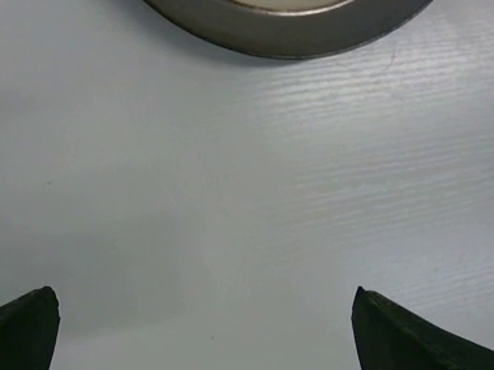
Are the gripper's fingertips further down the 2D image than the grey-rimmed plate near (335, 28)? yes
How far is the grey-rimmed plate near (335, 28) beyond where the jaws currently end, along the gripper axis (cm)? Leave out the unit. 18.1
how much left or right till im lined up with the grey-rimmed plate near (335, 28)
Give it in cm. right: 6.7
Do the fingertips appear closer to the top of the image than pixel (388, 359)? yes
